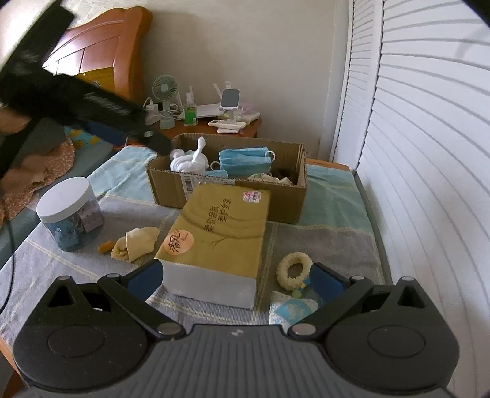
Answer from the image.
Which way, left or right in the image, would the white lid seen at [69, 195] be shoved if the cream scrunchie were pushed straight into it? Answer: Left.
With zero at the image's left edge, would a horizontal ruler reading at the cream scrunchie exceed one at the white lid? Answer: Yes.
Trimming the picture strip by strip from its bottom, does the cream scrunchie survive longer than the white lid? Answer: No.
